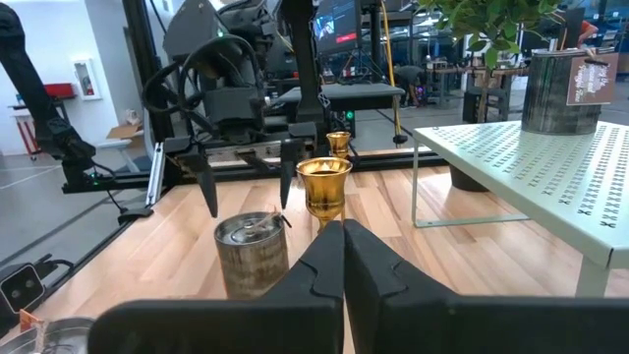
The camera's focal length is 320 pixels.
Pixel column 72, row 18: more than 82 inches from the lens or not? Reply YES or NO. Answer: YES.
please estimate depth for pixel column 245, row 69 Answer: 14.5 inches.
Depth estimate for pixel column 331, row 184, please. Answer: 16.6 inches.
